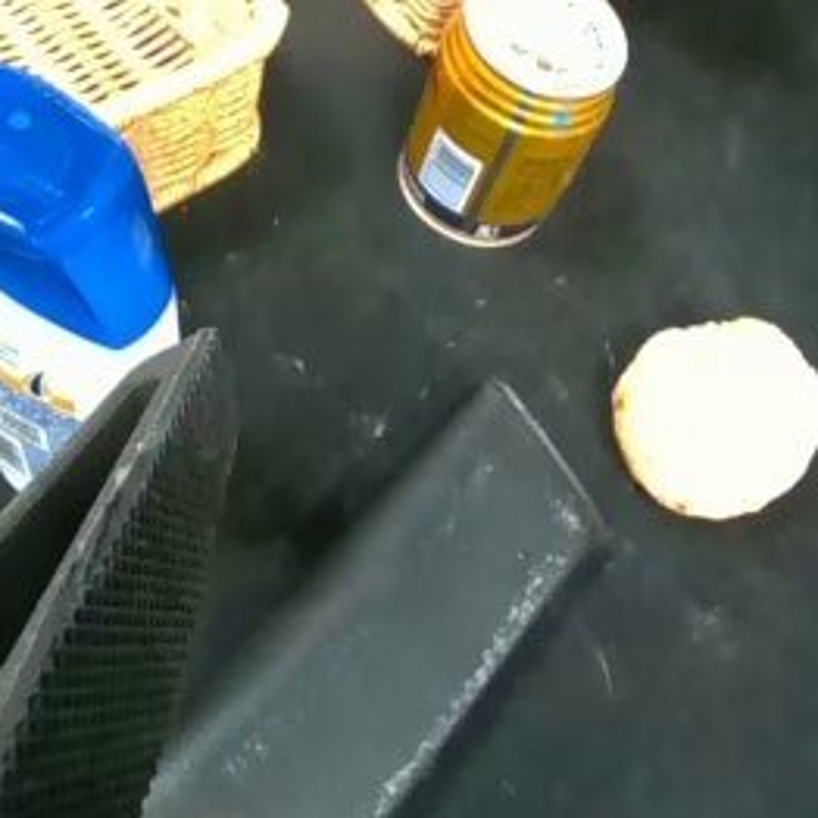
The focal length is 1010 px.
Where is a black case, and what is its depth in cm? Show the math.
Position in the image: (363, 654)
Edge pixels: (287, 611), (454, 732)
Span in pixels = √((454 − 287)² + (732 − 611)²) = 206 px
Real span ≈ 6.1 cm
Depth = focal length × real span ÷ span in pixels = 1010 × 6.1 ÷ 206 = 29.9 cm
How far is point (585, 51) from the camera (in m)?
0.349
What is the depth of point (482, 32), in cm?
33.6
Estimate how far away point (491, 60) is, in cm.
33.4
